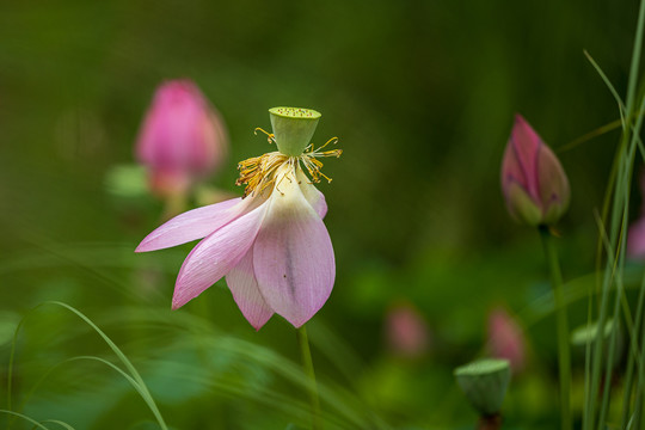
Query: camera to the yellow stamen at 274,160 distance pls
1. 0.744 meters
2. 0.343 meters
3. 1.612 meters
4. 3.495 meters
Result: 1
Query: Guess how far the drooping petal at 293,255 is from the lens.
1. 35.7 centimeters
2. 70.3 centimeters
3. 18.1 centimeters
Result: 2
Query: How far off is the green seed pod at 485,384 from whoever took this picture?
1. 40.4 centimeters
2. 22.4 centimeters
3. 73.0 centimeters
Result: 3
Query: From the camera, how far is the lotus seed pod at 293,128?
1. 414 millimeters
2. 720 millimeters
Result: 2
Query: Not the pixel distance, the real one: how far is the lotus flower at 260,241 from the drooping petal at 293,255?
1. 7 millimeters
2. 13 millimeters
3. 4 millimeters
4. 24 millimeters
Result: 4
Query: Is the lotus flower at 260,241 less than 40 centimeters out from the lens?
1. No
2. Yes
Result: 1
